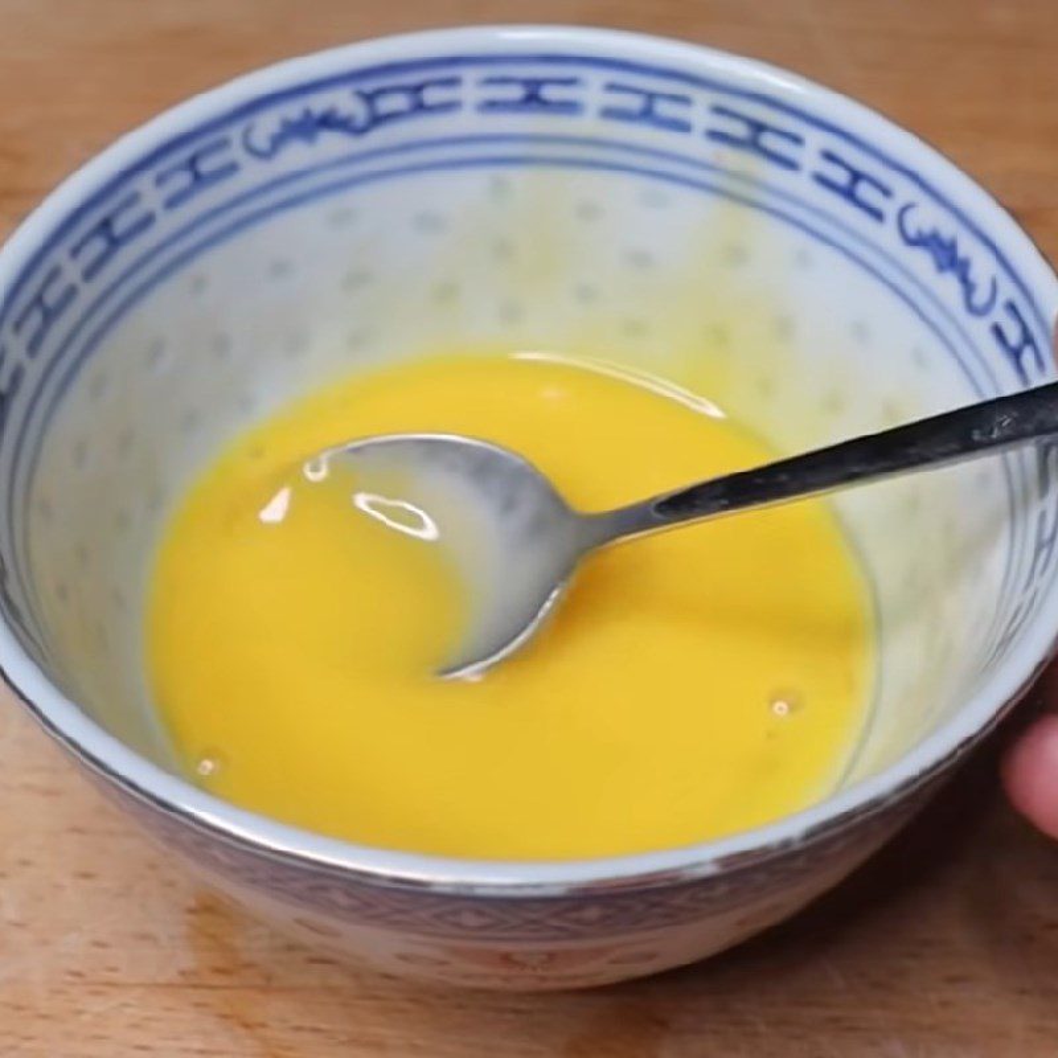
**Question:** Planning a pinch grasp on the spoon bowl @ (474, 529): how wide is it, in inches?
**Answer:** Approx. 1.0 inches.

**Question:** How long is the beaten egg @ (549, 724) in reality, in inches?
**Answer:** Approx. 3.0 inches.

